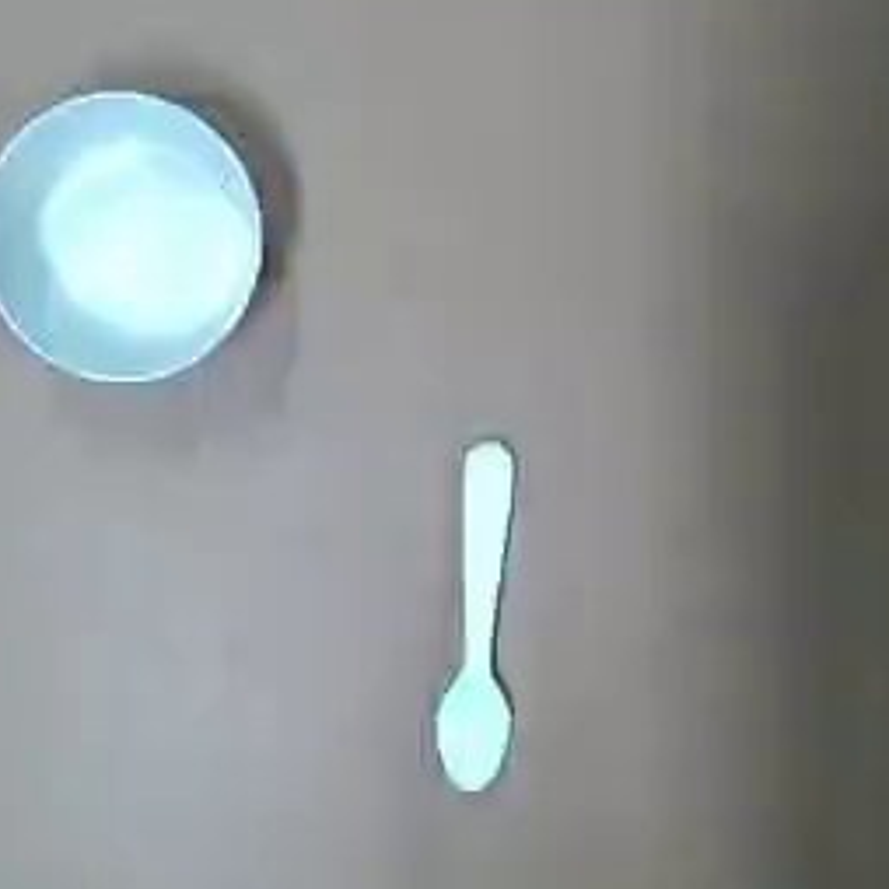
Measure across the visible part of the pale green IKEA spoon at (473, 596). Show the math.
Actual size ~ 16.1 cm
Edges: (471, 789), (476, 442)
Size in pixels = sqrt((476 - 471)**2 + (789 - 442)**2) = 347 px
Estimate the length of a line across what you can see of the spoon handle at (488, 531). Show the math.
Actual size ~ 10.5 cm
Edges: (488, 442), (488, 670)
Size in pixels = 670 - 442 = 228 px
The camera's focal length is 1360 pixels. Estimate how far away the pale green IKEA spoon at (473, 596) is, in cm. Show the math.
Depth = focal length * actual size / size in pixels = 1360 * 16.1 / 347 = 63.1 cm
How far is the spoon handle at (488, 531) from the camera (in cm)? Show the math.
Depth = focal length * actual size / size in pixels = 1360 * 10.5 / 228 = 62.6 cm
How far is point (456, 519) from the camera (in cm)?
62.1
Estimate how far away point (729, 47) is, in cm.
59.1
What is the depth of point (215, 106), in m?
0.604
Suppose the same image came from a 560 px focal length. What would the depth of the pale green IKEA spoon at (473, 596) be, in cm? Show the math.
Depth = focal length * actual size / size in pixels = 560 * 16.1 / 347 = 26.0 cm
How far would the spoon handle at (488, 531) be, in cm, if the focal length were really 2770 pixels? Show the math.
Depth = focal length * actual size / size in pixels = 2770 * 10.5 / 228 = 127.6 cm
